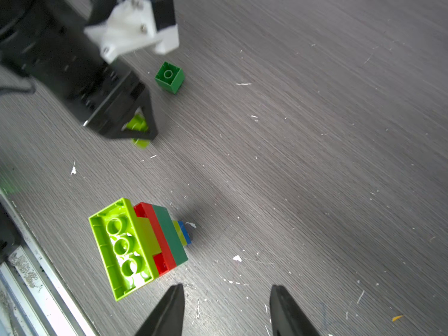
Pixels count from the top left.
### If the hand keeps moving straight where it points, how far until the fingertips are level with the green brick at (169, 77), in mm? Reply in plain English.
Ignoring sideways offset, the green brick at (169, 77) is ahead of the fingertips along the tool axis by 271 mm.

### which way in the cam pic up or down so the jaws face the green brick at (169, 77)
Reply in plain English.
Seen from the hand camera, aiming at the green brick at (169, 77) calls for a shift up.

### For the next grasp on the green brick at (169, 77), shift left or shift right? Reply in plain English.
Relative to the gripper, the green brick at (169, 77) is on the left.

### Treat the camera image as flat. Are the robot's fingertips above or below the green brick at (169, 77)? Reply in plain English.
In the camera image, the robot's fingertips are below the green brick at (169, 77).

